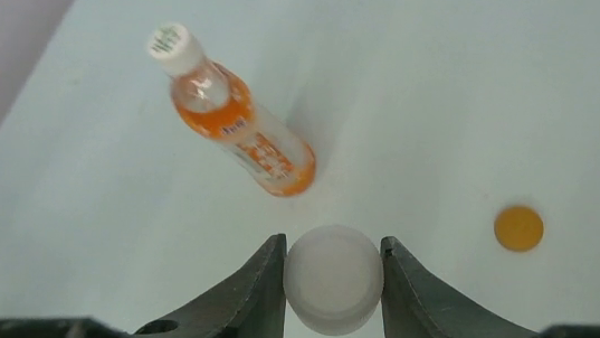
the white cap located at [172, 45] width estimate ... 33 mm
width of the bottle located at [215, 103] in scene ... 46 mm
